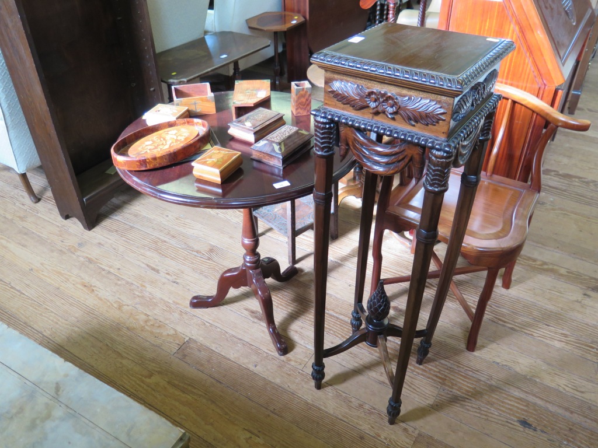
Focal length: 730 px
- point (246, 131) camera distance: 2.6 meters
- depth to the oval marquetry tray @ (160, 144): 2.5 meters
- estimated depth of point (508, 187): 2.8 meters
